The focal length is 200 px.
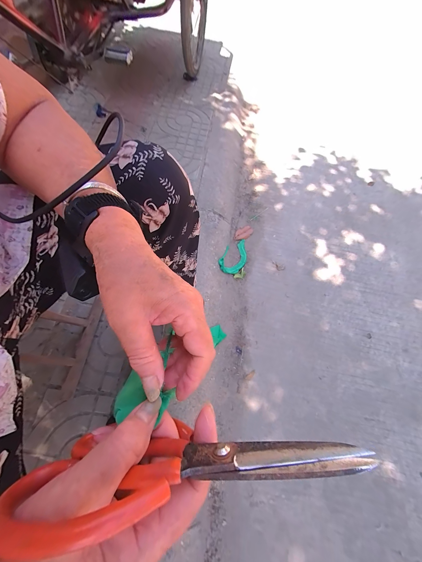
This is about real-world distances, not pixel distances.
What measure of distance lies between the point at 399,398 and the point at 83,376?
3.389 ft

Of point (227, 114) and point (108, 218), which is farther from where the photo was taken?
point (227, 114)

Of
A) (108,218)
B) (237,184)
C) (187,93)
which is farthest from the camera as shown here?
(187,93)

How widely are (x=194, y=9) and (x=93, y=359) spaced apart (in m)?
1.610

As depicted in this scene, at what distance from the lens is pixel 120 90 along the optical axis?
1.074 meters

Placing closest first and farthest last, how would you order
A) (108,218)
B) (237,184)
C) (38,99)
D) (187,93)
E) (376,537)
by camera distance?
(108,218)
(38,99)
(376,537)
(237,184)
(187,93)

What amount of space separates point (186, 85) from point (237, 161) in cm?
54.3

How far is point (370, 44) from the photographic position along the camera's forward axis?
482 mm

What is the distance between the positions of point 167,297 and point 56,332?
0.690 meters

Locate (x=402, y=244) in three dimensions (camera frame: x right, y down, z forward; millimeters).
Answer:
(884, -171, 906)

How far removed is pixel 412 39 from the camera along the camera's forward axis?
1.550ft

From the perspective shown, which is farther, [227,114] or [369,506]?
[227,114]

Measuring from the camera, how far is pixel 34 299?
30.0cm

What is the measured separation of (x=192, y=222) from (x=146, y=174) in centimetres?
10.8

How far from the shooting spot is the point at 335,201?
97.9cm

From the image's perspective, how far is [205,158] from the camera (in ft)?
3.091

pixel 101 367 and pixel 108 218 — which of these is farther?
pixel 101 367

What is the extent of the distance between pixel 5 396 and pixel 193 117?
4.226ft

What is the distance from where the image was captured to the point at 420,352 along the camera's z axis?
0.732m

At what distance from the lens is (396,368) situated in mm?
708

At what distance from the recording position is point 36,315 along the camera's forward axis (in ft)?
1.048

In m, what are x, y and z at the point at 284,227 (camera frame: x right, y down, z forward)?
(0.343, -0.253, 0.919)

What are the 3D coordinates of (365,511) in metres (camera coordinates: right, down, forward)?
(0.447, 0.667, 0.567)
